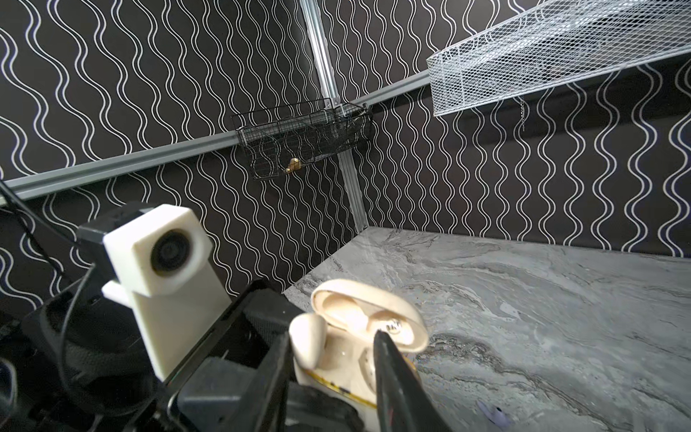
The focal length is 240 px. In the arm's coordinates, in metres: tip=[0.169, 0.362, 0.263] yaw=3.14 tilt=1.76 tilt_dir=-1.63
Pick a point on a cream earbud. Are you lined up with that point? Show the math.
Cream earbud: at (308, 324)
Going straight down, the gripper lands at: (330, 347)
Gap right in the picture ≈ -0.006 m
Gap up in the picture ≈ 0.002 m
Picture right, in the arm's axes = (cos(yaw), sin(yaw)) = (cos(3.14), sin(3.14)) = (-1.000, 0.002)
Picture up, in the arm's axes = (-sin(yaw), cos(yaw)) = (-0.002, -1.000)
Move = gap right × picture right + gap up × picture up = -0.006 × (-1.000, 0.002) + 0.002 × (-0.002, -1.000) = (0.006, -0.002) m
Target = tip + move = (0.169, 0.362) + (0.006, -0.002) = (0.175, 0.360) m
Distance to move = √(0.006² + (-0.002)²) = 0.006 m
Lined up (within 0.02 m)? 0.006 < 0.02, so yes
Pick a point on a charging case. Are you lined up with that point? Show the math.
Charging case: at (358, 309)
Going straight down, the gripper lands at: (330, 347)
Gap right in the picture ≈ 0.014 m
Gap up in the picture ≈ 0.017 m
Picture right, in the arm's axes = (cos(yaw), sin(yaw)) = (cos(3.14), sin(3.14)) = (-1.000, 0.002)
Picture up, in the arm's axes = (-sin(yaw), cos(yaw)) = (-0.002, -1.000)
Move = gap right × picture right + gap up × picture up = 0.014 × (-1.000, 0.002) + 0.017 × (-0.002, -1.000) = (-0.014, -0.017) m
Target = tip + move = (0.169, 0.362) + (-0.014, -0.017) = (0.155, 0.345) m
Distance to move = √((-0.014)² + (-0.017)²) = 0.022 m
Lined up (within 0.02 m)? 0.022 ≥ 0.02, so no
